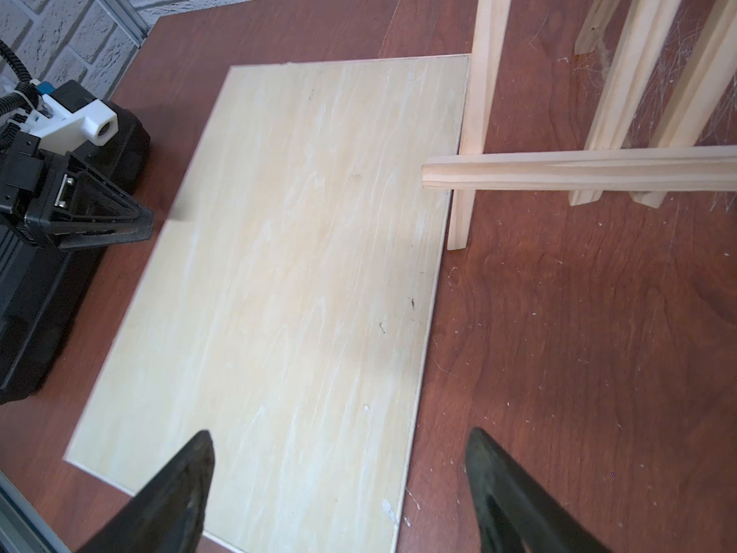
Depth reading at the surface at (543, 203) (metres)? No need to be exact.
About 0.27 m.
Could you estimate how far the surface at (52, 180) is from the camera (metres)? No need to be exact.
About 0.24 m.
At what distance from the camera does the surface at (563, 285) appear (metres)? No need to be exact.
About 0.24 m.
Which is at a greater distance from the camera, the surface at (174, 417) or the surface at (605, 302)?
The surface at (174, 417).
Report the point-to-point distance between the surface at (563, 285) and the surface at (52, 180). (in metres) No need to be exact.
About 0.42 m.
